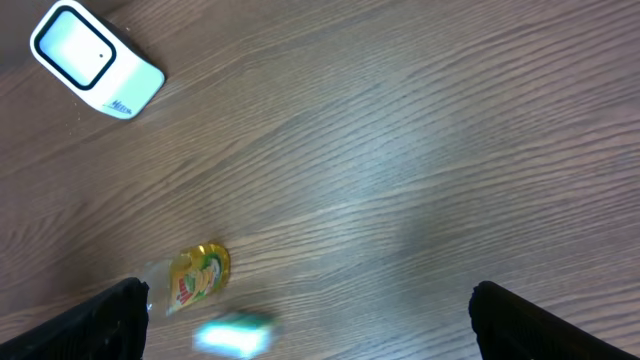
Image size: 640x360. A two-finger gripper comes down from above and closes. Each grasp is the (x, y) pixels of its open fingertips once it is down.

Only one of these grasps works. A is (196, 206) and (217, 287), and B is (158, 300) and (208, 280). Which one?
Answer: B

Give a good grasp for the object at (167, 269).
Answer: [[174, 249], [185, 316]]

